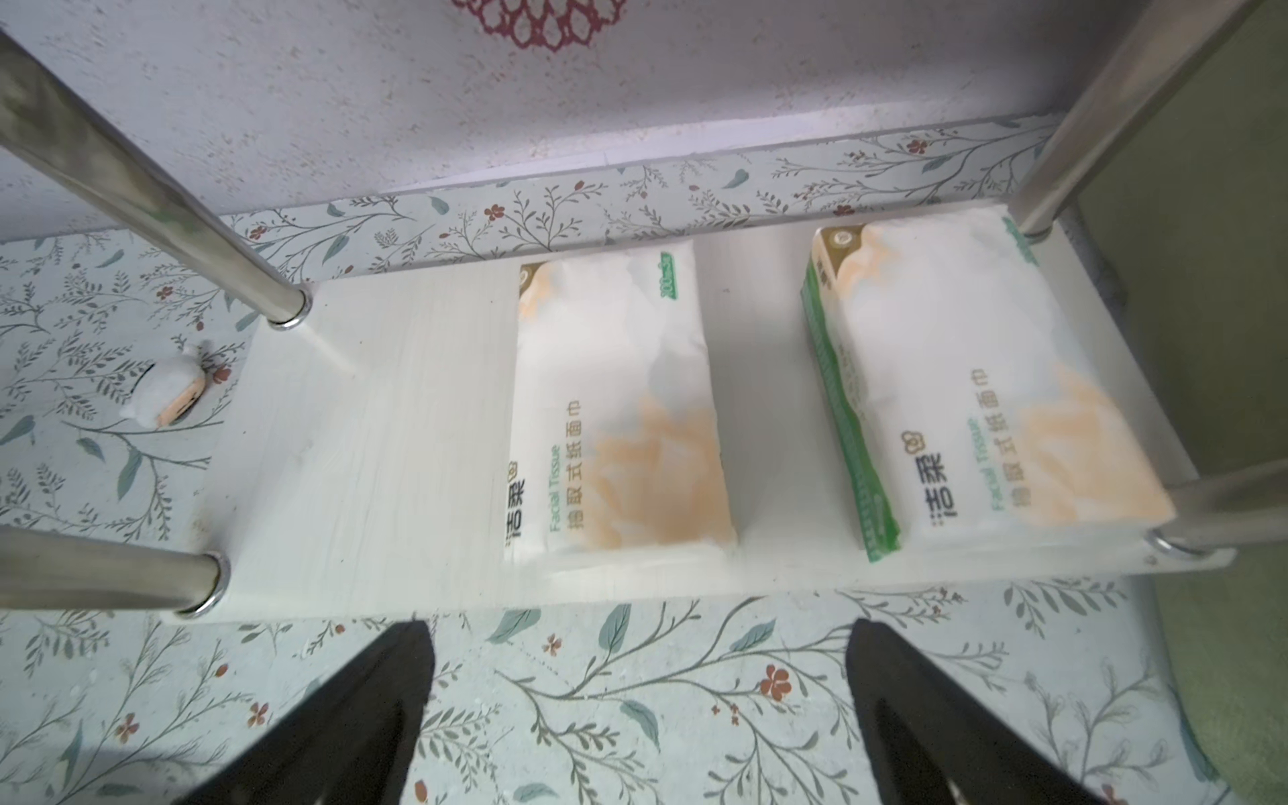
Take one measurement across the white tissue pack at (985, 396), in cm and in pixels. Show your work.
Real span: about 13.4 cm
Edges: (938, 214), (1023, 544)
Apparent span = sqrt((1023 - 938)^2 + (544 - 214)^2) = 341 px
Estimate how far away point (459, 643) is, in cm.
27.0
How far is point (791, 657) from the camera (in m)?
0.248
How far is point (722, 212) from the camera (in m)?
0.381
